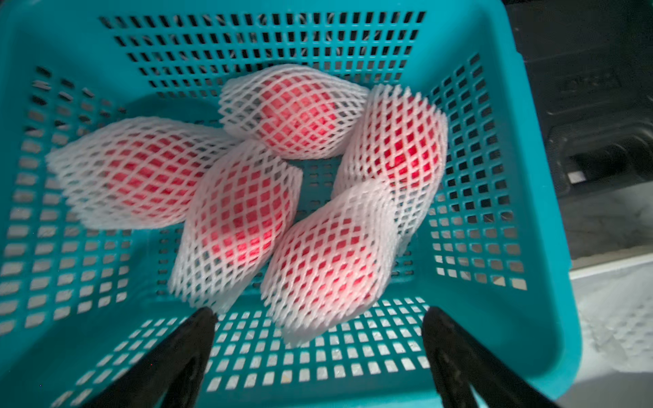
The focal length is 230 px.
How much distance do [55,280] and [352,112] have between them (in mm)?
243

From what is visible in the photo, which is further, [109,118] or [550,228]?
[109,118]

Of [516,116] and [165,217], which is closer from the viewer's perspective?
[516,116]

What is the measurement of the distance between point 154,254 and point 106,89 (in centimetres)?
14.6

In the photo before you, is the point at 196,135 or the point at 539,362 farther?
the point at 196,135

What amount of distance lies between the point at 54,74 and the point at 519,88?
330 millimetres

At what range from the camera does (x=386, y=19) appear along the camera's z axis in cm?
18.0

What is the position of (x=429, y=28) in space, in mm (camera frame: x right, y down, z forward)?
(89, -128, 189)

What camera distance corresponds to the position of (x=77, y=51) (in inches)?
6.85

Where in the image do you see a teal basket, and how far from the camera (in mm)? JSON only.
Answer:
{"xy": [541, 176], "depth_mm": 146}

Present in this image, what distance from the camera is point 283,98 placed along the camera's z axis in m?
0.177

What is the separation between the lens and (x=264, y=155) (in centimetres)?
17.5

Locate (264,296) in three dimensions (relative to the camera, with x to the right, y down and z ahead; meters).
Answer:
(-0.042, 0.072, 0.169)

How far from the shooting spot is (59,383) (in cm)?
13.7

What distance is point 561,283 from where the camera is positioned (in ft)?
0.440

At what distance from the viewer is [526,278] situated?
0.145 metres

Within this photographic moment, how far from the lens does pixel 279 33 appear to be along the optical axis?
0.190 metres

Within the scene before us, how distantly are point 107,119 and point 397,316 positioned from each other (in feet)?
0.972
